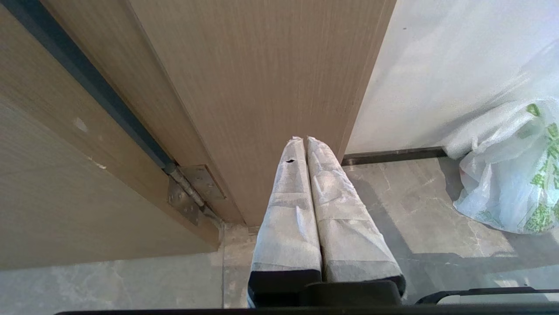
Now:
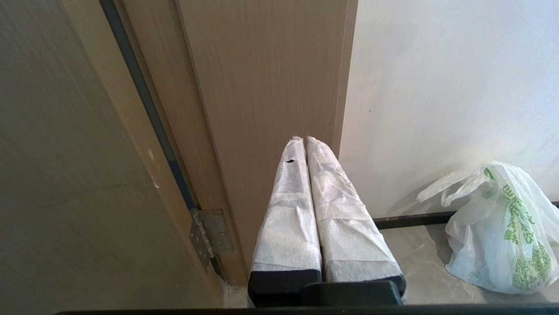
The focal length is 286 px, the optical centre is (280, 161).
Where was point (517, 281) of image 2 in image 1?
[530, 224]
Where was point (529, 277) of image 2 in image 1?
[545, 221]
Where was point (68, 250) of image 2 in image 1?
[21, 222]
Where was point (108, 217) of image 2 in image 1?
[52, 196]
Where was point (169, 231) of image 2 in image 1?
[138, 203]
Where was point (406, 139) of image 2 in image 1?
[441, 66]
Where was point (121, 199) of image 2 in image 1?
[59, 180]
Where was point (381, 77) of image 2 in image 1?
out of view
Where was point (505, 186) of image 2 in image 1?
[552, 125]
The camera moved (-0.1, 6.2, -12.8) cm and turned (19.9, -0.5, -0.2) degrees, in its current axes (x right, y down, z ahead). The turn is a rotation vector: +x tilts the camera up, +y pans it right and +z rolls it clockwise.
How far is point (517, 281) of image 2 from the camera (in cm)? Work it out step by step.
Same point in image 1: (530, 224)
Lens distortion: small
Corrected for the turn = (530, 224) rotated by (-19.9, 0.5, 0.2) degrees = (574, 344)
Disparity in y = 344 - 281 = 63 px
Pixels from centre = 344 - 161 = 183 px
Depth = (focal length · move down - pixels from centre · move ahead) / disparity = (286 · 6.2 - 183 · (-12.8)) / 63 = (1773.2 - (-2342.4)) / 63 = 4115.6 / 63 = 65.3 cm
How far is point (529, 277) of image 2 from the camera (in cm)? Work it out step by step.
Same point in image 1: (545, 221)
Lens distortion: small
Corrected for the turn = (545, 221) rotated by (-19.9, 0.5, 0.2) degrees = (590, 340)
Disparity in y = 340 - 277 = 63 px
Pixels from centre = 340 - 161 = 179 px
Depth = (focal length · move down - pixels from centre · move ahead) / disparity = (286 · 6.2 - 179 · (-12.8)) / 63 = (1773.2 - (-2291.2)) / 63 = 4064.4 / 63 = 64.5 cm
